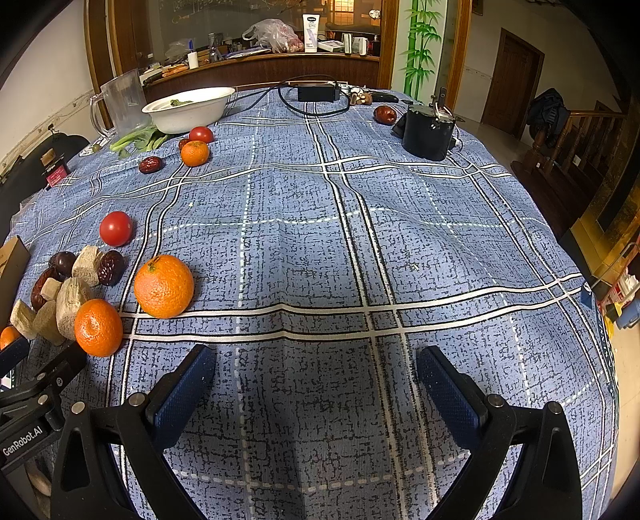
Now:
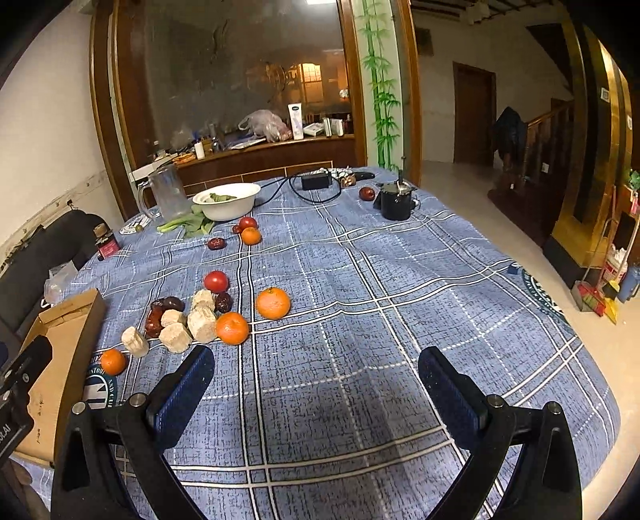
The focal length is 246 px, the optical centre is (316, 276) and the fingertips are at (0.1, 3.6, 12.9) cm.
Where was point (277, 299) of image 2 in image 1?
[159, 287]
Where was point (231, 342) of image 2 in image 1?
[91, 352]
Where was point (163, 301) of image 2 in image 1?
[55, 259]
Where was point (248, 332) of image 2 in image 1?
[122, 335]
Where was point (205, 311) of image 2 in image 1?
[68, 293]
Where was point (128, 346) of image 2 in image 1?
[16, 326]
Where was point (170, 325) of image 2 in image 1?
[47, 302]
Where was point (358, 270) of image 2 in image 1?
[346, 232]
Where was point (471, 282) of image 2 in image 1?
[536, 304]
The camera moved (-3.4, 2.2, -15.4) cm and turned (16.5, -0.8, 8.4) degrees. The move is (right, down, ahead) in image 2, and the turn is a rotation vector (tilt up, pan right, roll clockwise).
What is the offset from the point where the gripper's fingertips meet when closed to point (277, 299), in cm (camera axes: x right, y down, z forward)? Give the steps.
Same point in image 1: (159, 287)
Lens distortion: too large to triangulate
Depth by eye ≈ 25.5 cm
Right of the camera = (x - centre x) * depth / focal length = (277 - 316) * 25.5 / 246 = -4.0 cm
Down from the camera = (y - centre y) * depth / focal length = (299 - 276) * 25.5 / 246 = 2.4 cm
From the fingertips = (right, down, depth) - fingertips = (-4.0, 2.4, 25.5) - (0.1, 3.6, 12.9) = (-4.1, -1.2, 12.6) cm
Is that point where the fingertips would close? no
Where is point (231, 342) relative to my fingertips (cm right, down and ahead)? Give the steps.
Same point in image 1: (91, 352)
Lens distortion: too large to triangulate
Depth by eye ≈ 22.9 cm
Right of the camera ≈ -8.5 cm
Down from the camera ≈ 6.6 cm
From the fingertips = (right, down, depth) - fingertips = (-8.5, 6.6, 22.9) - (0.1, 3.6, 12.9) = (-8.6, 3.0, 10.0) cm
Is that point where the fingertips would close? no
